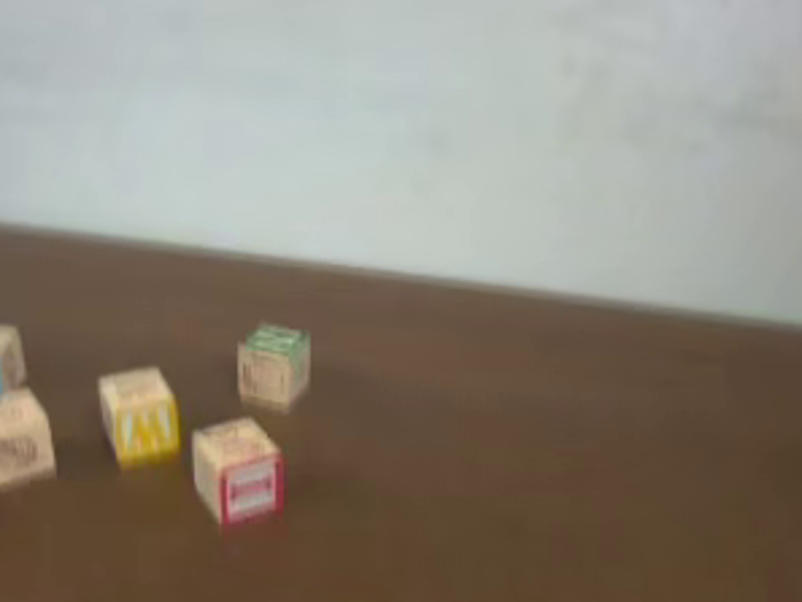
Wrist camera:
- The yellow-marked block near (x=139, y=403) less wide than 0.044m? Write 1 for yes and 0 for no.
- 1
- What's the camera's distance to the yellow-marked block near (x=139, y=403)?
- Roughly 16.2in.
